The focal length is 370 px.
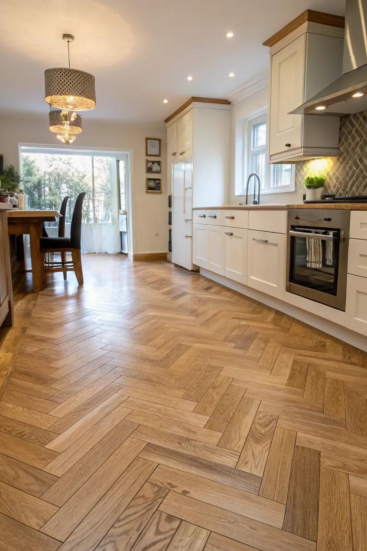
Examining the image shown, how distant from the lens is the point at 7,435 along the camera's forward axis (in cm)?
137

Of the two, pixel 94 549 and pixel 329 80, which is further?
pixel 329 80

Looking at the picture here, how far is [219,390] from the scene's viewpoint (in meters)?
1.68

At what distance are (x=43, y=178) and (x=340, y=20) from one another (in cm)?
600

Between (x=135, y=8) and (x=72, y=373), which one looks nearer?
(x=72, y=373)

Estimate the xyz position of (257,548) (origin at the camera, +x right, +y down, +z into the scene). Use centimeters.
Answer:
(18, 66, 89)

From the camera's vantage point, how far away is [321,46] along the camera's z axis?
2.79 meters

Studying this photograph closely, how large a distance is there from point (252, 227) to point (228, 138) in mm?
2177

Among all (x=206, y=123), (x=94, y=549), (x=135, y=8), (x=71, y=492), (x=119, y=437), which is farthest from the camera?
(x=206, y=123)

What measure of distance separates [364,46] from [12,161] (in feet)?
17.2

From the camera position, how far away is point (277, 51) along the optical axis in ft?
10.3

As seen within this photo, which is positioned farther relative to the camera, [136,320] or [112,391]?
[136,320]

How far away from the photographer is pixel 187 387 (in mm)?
1720

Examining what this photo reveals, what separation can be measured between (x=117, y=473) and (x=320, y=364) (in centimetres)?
127

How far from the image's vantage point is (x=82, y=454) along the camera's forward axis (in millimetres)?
1235

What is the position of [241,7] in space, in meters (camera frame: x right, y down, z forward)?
(0.43, -1.98, 2.67)

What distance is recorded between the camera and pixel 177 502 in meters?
1.03

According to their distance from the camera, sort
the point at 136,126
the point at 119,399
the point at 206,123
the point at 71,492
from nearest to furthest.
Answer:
the point at 71,492
the point at 119,399
the point at 206,123
the point at 136,126

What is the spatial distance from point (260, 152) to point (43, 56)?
8.32 ft

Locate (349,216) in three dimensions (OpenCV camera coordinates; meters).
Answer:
(0.99, -0.35, 2.14)

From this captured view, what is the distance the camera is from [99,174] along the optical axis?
7589mm

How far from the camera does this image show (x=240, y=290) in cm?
377

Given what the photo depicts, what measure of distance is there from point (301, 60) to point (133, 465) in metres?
3.02
